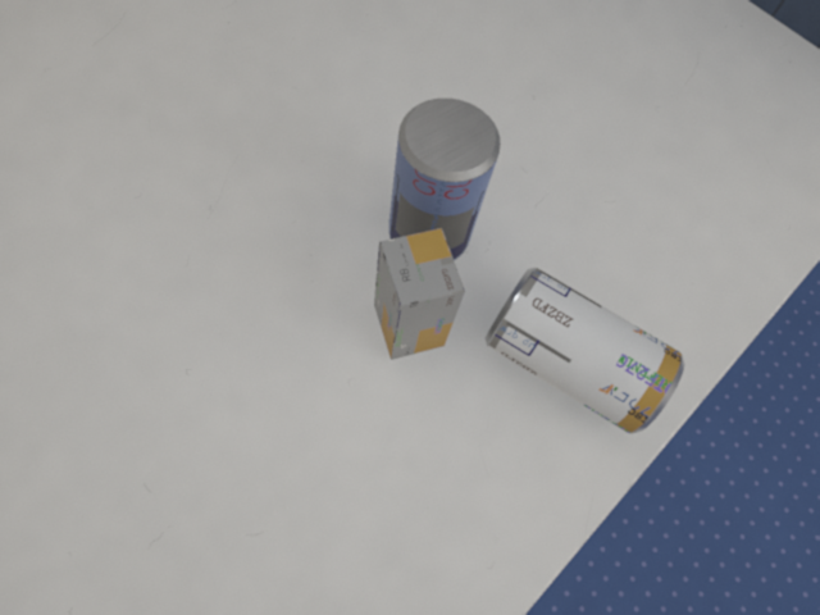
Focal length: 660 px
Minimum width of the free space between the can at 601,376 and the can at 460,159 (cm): 5.1 centimetres
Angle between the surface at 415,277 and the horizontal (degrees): 0°
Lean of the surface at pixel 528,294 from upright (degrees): 86°
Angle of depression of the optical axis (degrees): 65°
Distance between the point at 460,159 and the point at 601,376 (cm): 16.7 centimetres
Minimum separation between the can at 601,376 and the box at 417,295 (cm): 2.6 centimetres
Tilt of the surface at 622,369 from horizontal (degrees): 24°
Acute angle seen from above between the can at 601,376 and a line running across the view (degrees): 33°
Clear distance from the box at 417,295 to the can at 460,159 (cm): 2.1 centimetres
